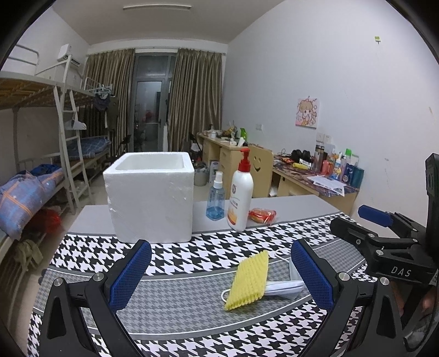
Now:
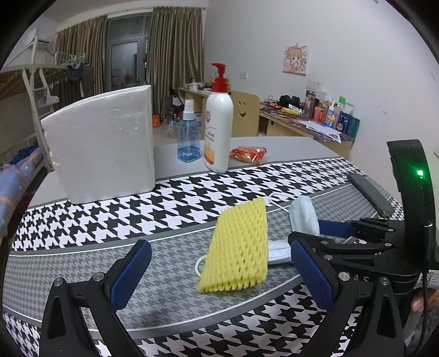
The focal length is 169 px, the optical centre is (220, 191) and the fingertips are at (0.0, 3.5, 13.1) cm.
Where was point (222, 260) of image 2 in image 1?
[240, 290]
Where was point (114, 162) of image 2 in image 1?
[165, 218]
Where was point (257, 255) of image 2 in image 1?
[261, 285]
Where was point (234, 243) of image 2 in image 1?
[249, 281]
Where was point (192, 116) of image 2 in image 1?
[220, 185]
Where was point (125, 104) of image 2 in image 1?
[179, 180]
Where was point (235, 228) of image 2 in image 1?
[248, 270]
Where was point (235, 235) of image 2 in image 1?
[248, 275]
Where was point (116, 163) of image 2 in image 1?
[166, 219]
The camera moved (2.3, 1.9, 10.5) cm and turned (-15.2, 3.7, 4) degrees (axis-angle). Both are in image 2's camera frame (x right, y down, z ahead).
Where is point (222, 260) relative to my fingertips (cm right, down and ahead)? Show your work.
In image 1: (240, 290)
Lens distortion: too large to triangulate
Depth: about 14.4 cm
Right of the camera: about 0.1 cm
Down from the camera: about 6.2 cm
Offset = (right, down, depth) - fingertips = (0.1, 6.2, 14.4) - (0.0, 3.5, 13.1) = (0.1, 2.7, 1.3) cm
Would the fingertips close on that exact spot? no
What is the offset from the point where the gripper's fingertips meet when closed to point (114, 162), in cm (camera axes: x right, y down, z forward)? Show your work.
In image 1: (165, 218)
Lens distortion: too large to triangulate
Depth: about 20.3 cm
Right of the camera: about -15.0 cm
Down from the camera: about -4.1 cm
Offset = (right, down, depth) - fingertips = (-15.0, -4.1, 20.3) - (0.0, 3.5, 13.1) = (-15.0, -7.6, 7.2) cm
Would the fingertips close on that exact spot? no
